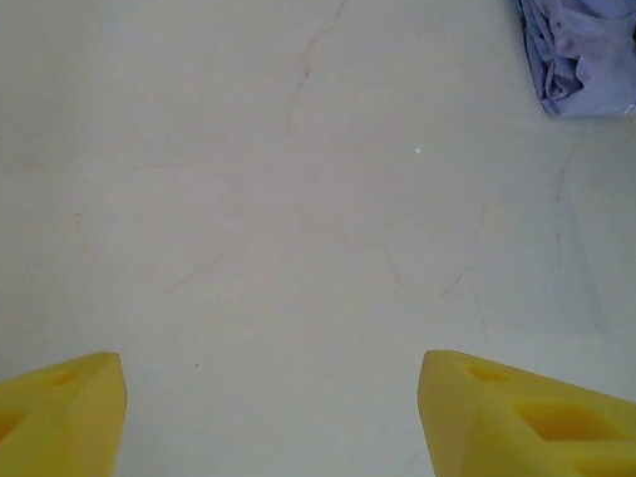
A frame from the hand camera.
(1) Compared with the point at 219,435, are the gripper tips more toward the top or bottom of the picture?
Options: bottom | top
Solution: top
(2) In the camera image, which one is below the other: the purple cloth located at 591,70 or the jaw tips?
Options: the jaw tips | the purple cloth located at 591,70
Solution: the jaw tips
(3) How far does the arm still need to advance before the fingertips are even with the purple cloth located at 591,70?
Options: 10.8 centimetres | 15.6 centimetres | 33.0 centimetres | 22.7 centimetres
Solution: 33.0 centimetres
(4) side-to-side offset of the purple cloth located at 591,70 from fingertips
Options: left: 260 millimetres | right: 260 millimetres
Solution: right: 260 millimetres
